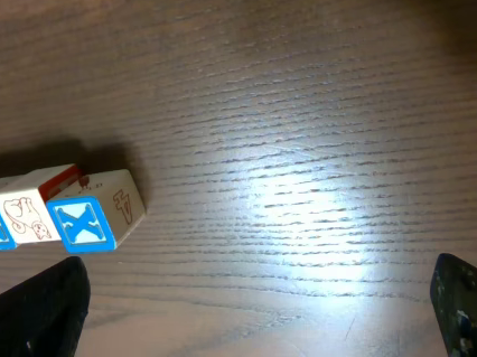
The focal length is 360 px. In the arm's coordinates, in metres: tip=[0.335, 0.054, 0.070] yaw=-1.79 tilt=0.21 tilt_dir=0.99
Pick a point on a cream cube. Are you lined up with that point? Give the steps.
Cream cube: pixel (95, 209)
Going straight down, the gripper lands at: (288, 169)
Gap right in the picture: about -0.085 m
Gap up in the picture: about -0.017 m
Picture right, in the arm's axes = (cos(yaw), sin(yaw)) = (cos(-1.79), sin(-1.79)) = (-0.217, -0.976)
Picture up, in the arm's axes = (-sin(yaw), cos(yaw)) = (0.976, -0.217)
Move = gap right * picture right + gap up * picture up = -0.085 * (-0.217, -0.976) + (-0.017) * (0.976, -0.217) = (0.002, 0.087) m
Goal = tip + move = (0.335, 0.054) + (0.002, 0.087) = (0.337, 0.141) m
Length of the move = sqrt(0.002^2 + 0.087^2) = 0.087 m
Lined up (within 0.02 m)? 0.087 >= 0.02, so no
